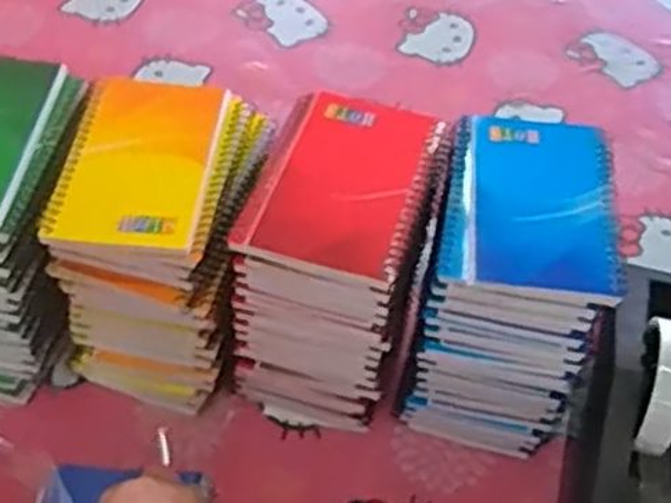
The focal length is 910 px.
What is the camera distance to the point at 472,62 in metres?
0.846

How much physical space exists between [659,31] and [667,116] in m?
0.131

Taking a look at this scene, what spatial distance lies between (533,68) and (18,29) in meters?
0.474

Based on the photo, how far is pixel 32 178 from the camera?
0.528 metres

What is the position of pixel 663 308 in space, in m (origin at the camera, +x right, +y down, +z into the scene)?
(0.206, 0.036, 0.564)

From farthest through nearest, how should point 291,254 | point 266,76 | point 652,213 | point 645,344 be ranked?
point 266,76 → point 652,213 → point 645,344 → point 291,254

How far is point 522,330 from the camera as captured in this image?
513 mm

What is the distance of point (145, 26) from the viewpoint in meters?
0.856

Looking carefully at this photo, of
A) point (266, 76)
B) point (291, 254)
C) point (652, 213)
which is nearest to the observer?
point (291, 254)

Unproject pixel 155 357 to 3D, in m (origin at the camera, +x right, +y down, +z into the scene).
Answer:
(-0.114, 0.067, 0.582)

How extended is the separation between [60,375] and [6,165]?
0.165 meters

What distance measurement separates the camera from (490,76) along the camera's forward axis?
83.6cm

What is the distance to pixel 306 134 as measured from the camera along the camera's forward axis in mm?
545

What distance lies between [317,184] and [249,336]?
0.106 metres

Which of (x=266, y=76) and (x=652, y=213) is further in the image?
(x=266, y=76)

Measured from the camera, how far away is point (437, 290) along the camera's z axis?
0.502m

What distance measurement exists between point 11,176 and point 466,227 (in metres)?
0.257

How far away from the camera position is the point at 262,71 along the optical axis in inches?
32.82

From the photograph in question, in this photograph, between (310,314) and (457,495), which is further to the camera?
(457,495)

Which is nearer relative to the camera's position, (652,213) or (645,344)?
(645,344)

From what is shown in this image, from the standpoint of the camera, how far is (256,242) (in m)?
0.494

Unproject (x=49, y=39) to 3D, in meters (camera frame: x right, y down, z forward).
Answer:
(-0.258, -0.192, 0.836)

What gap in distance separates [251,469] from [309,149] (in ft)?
0.687
